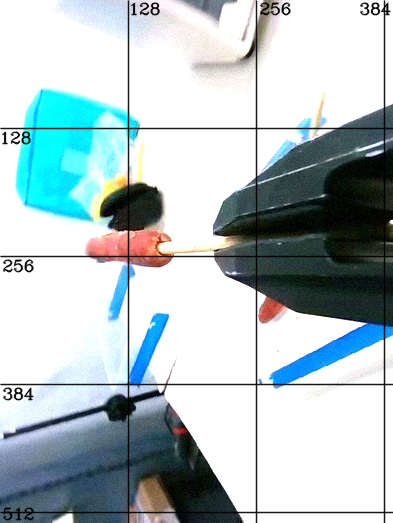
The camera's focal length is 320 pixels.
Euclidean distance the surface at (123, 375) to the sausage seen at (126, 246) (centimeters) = 50.4
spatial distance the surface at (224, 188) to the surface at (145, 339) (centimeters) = 26.6
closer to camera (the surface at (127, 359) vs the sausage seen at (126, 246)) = sausage seen at (126, 246)
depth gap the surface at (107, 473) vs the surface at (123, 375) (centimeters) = 34.6
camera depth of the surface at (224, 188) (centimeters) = 38.1
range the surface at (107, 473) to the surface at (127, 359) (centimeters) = 59.2
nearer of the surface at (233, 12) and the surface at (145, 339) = surface at (233, 12)
